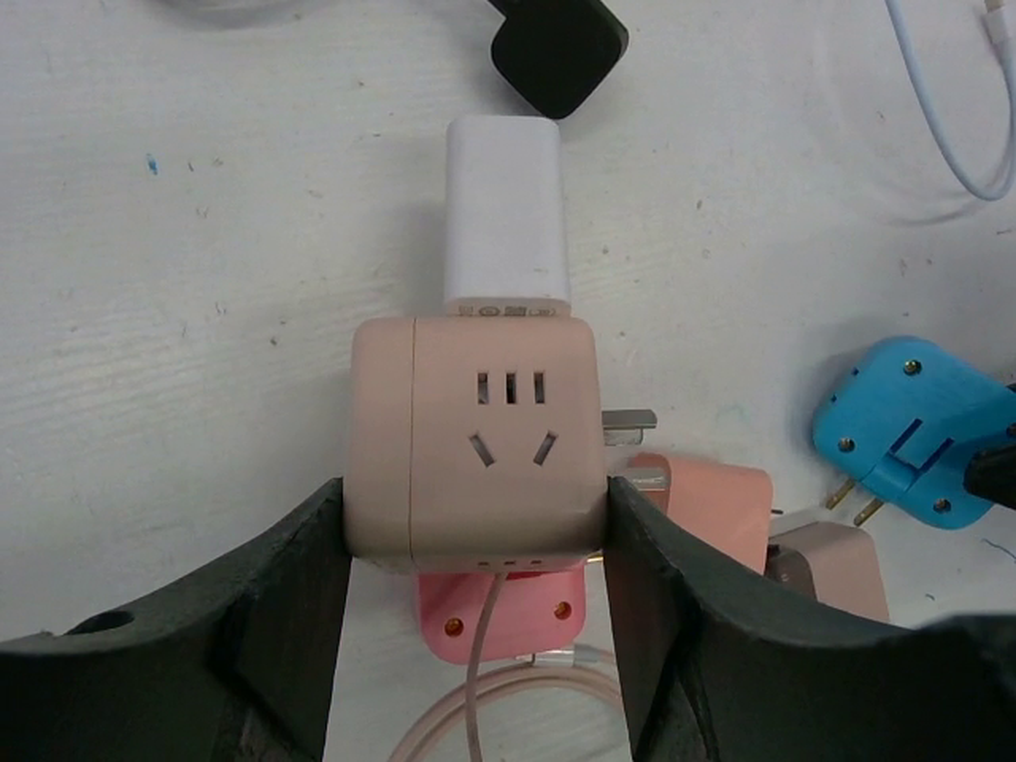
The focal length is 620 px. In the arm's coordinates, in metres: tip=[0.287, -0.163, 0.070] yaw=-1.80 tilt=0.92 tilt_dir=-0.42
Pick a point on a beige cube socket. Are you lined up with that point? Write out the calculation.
Beige cube socket: pixel (478, 437)
Going straight down, the gripper lands at: (484, 488)
Offset right in the picture ≈ -0.005 m
Offset up in the picture ≈ 0.013 m
Picture right, in the arm's axes = (cos(yaw), sin(yaw)) = (cos(-1.80), sin(-1.80)) = (-0.227, -0.974)
Picture up, in the arm's axes = (-sin(yaw), cos(yaw)) = (0.974, -0.227)
Move = offset right · picture right + offset up · picture up = -0.005 · (-0.227, -0.974) + 0.013 · (0.974, -0.227) = (0.014, 0.002) m
Goal = tip + move = (0.287, -0.163) + (0.014, 0.002) = (0.301, -0.161) m
Length of the move = √(0.014² + 0.002²) = 0.014 m
Lined up (within 0.02 m)? 0.014 < 0.02, so yes
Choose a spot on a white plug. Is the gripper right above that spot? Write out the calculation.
White plug: pixel (505, 215)
Going straight down, the gripper lands at: (484, 488)
Offset right in the picture ≈ 0.005 m
Offset up in the picture ≈ 0.068 m
Picture right, in the arm's axes = (cos(yaw), sin(yaw)) = (cos(-1.80), sin(-1.80)) = (-0.227, -0.974)
Picture up, in the arm's axes = (-sin(yaw), cos(yaw)) = (0.974, -0.227)
Move = offset right · picture right + offset up · picture up = 0.005 · (-0.227, -0.974) + 0.068 · (0.974, -0.227) = (0.065, -0.020) m
Goal = tip + move = (0.287, -0.163) + (0.065, -0.020) = (0.352, -0.183) m
Length of the move = √(0.065² + (-0.020)²) = 0.068 m
Lined up (within 0.02 m)? 0.068 ≥ 0.02, so no
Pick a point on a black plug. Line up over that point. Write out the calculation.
Black plug: pixel (556, 48)
Going straight down, the gripper lands at: (484, 488)
Offset right in the picture ≈ 0.028 m
Offset up in the picture ≈ 0.132 m
Picture right, in the arm's axes = (cos(yaw), sin(yaw)) = (cos(-1.80), sin(-1.80)) = (-0.227, -0.974)
Picture up, in the arm's axes = (-sin(yaw), cos(yaw)) = (0.974, -0.227)
Move = offset right · picture right + offset up · picture up = 0.028 · (-0.227, -0.974) + 0.132 · (0.974, -0.227) = (0.122, -0.057) m
Goal = tip + move = (0.287, -0.163) + (0.122, -0.057) = (0.409, -0.220) m
Length of the move = √(0.122² + (-0.057)²) = 0.135 m
Lined up to begin with (within 0.02 m)? 0.135 ≥ 0.02, so no
